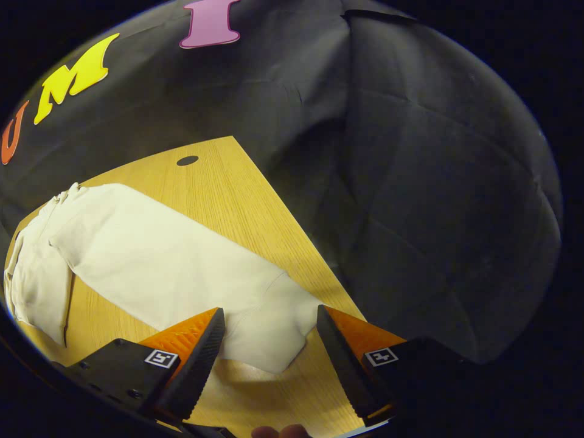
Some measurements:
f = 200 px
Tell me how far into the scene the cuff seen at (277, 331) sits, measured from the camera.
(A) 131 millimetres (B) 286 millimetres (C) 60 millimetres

A

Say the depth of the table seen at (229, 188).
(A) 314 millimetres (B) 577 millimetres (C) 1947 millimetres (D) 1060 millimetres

A

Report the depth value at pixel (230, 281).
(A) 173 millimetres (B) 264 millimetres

A

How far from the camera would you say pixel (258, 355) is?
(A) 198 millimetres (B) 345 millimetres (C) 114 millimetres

C

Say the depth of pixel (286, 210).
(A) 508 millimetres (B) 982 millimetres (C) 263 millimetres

C

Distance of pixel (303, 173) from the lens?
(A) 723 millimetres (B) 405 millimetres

A

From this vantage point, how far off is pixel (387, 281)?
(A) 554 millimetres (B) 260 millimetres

A

